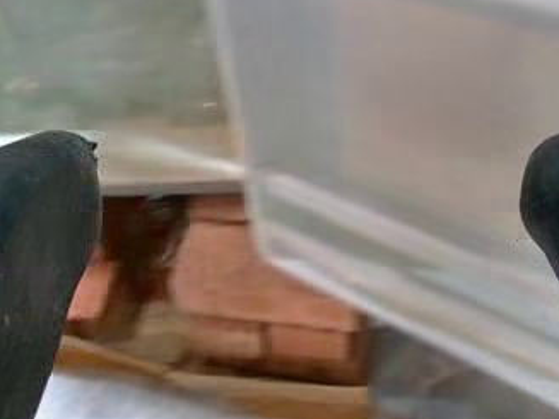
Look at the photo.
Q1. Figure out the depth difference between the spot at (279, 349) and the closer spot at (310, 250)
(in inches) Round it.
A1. 8

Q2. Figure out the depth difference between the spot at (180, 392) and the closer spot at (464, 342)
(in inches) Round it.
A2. 13

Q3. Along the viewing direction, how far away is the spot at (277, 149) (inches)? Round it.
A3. 22

